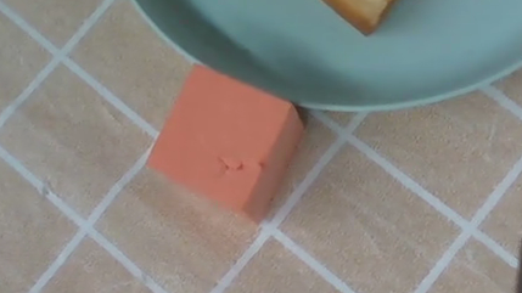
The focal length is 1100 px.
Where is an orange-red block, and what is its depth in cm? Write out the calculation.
Position in the image: (230, 135)
Opposite edges: (203, 194), (254, 87)
Apparent size = sqrt((254 - 203)^2 + (194 - 87)^2) = 119 px
Actual size: about 3.6 cm
Depth = focal length * actual size / apparent size = 1100 * 3.6 / 119 = 33.3 cm
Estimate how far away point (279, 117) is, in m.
0.334
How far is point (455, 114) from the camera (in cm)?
35.7
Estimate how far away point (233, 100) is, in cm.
33.9
